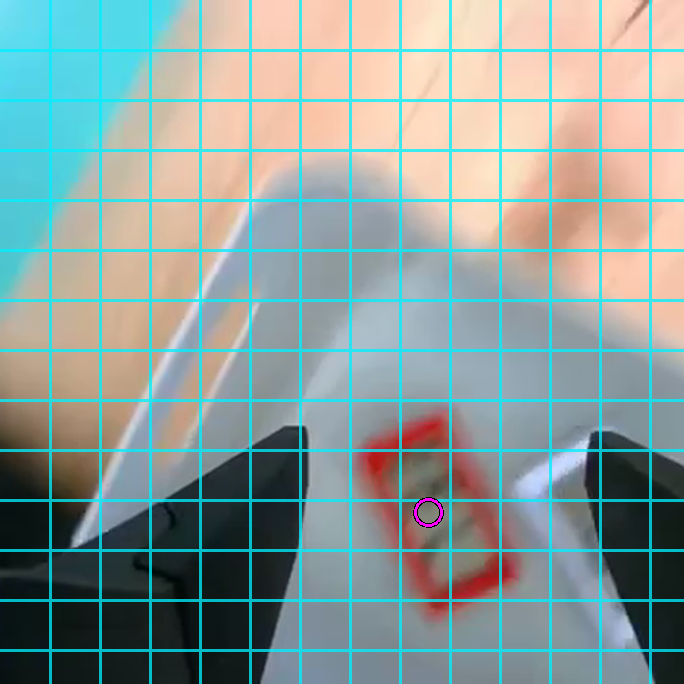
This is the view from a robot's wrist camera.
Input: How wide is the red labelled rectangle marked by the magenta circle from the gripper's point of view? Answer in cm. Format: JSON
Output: {"estimate_cm": 3.8}
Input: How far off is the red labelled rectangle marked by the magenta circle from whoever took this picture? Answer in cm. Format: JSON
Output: {"estimate_cm": 21.6}
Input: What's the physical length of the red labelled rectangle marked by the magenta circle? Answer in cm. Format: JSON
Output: {"estimate_cm": 6.6}
